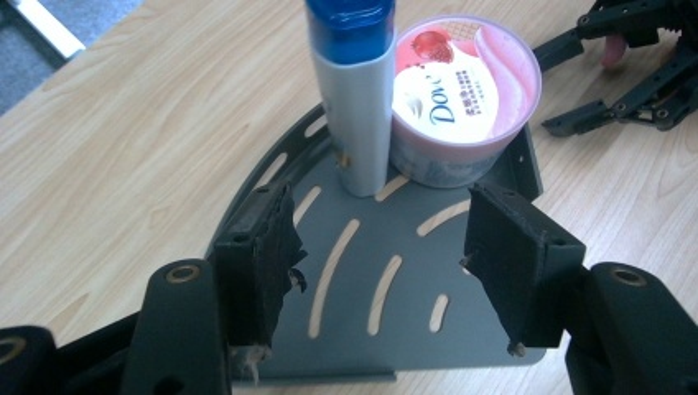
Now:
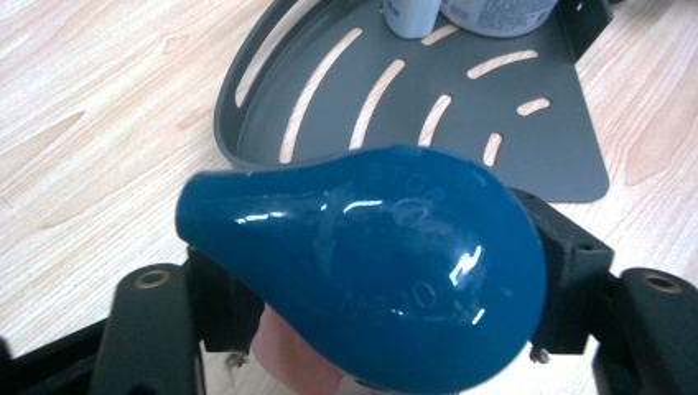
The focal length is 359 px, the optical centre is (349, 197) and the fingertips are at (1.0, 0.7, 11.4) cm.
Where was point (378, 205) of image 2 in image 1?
out of view
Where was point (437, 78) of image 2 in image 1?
[388, 237]
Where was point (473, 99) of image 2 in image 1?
[422, 258]
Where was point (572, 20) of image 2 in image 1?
[516, 168]
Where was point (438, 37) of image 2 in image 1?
[390, 191]
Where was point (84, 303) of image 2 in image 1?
out of view
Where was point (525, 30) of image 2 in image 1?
[471, 181]
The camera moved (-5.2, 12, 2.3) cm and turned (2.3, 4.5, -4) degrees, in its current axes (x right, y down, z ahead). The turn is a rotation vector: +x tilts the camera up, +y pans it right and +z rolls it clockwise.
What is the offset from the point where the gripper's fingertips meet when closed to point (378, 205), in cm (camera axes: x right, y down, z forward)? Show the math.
Match in image 1: out of view, so can't triangulate
Estimated depth ≈ 5.7 cm
Right of the camera = (x - centre x) × depth / focal length = (378 - 349) × 5.7 / 359 = 0.5 cm
Down from the camera = (y - centre y) × depth / focal length = (205 - 197) × 5.7 / 359 = 0.1 cm
From the fingertips = (right, down, depth) - fingertips = (0.5, 0.1, 5.7) - (1.0, 0.7, 11.4) = (-0.5, -0.6, -5.7) cm
Would closing now pinch that exact spot? no
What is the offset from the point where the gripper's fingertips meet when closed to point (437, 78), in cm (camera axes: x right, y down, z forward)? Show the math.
Match in image 1: (388, 237)
Lens distortion: small
Without the rotation = (388, 237) rotated by (-2.3, -4.5, 4) degrees = (356, 253)
Shift in y = 253 - 78 = 175 px
Pixels from centre = 253 - 197 = 56 px
Depth = (focal length × move down - pixels from centre × move ahead) / shift = (359 × 12 - 56 × 2.3) / 175 = (4308 - 128.8) / 175 = 4179.2 / 175 = 23.9 cm
Right of the camera = (x - centre x) × depth / focal length = (437 - 349) × 23.9 / 359 = 5.9 cm
Down from the camera = (y - centre y) × depth / focal length = (78 - 197) × 23.9 / 359 = -7.9 cm
From the fingertips = (right, down, depth) - fingertips = (5.9, -7.9, 23.9) - (1.0, 0.7, 11.4) = (4.9, -8.6, 12.5) cm
Would closing now pinch that exact spot? no
